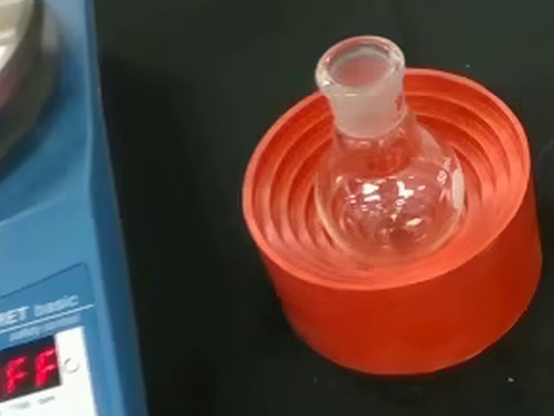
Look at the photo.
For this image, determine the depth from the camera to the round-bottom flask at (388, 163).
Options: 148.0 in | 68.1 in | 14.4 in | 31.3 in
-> 14.4 in
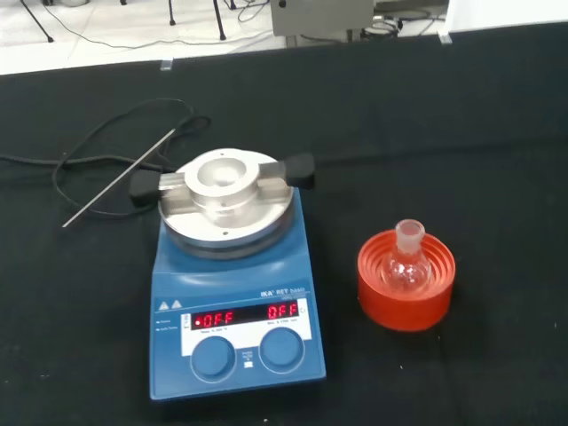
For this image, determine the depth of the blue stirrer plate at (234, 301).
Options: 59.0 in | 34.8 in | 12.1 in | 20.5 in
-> 20.5 in
